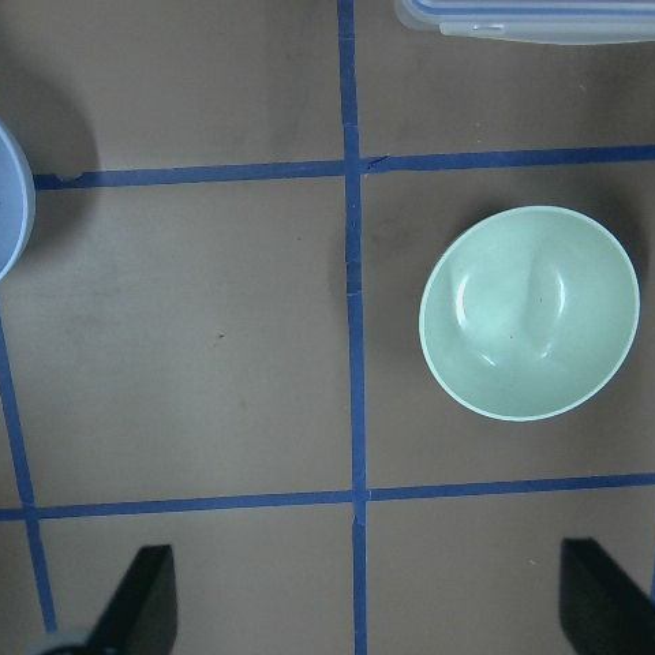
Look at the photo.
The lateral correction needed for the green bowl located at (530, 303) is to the right.
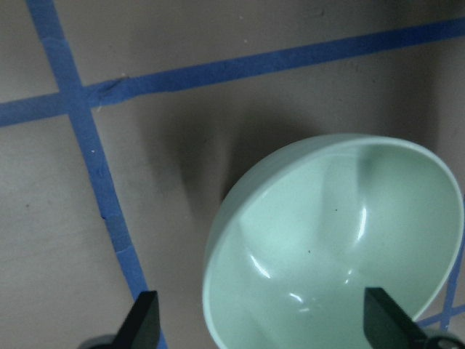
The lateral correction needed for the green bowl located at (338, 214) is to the right.
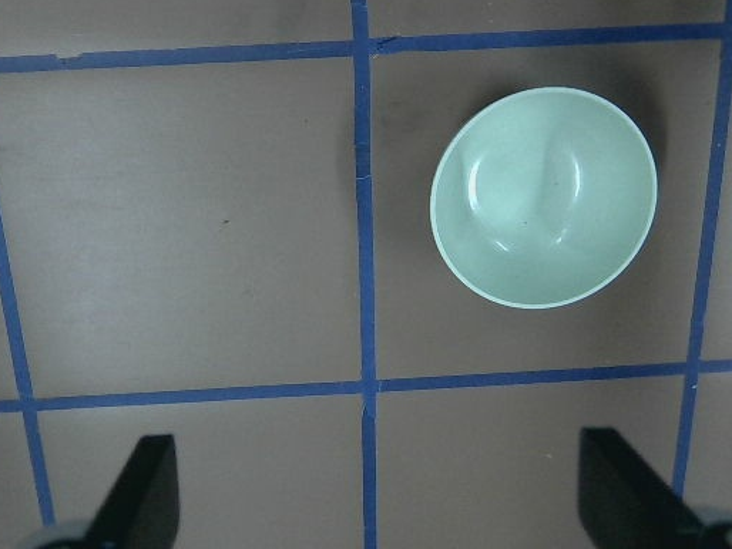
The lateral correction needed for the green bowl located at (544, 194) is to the right.
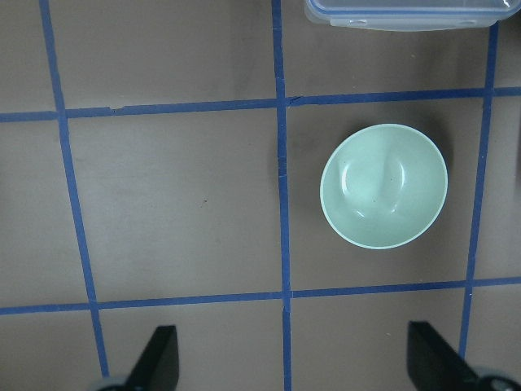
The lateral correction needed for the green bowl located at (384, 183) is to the right.
